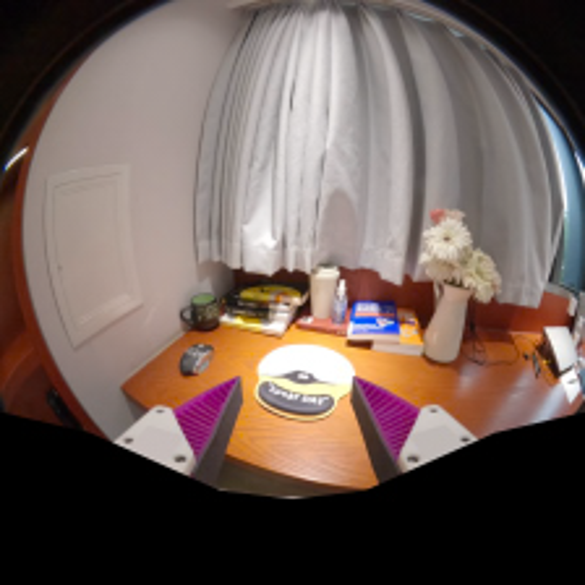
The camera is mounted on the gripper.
The wooden desk at 432,393 vs the calculator at 197,359, which is nearer the lens? Return JSON.
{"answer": "wooden desk"}
camera to the white curtains at 366,131 distance pls
(Unit: centimetres) Return JSON.
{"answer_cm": 55}
Depth-wise, pixel 421,189 or pixel 265,455: which comes first? Return JSON.
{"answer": "pixel 265,455"}
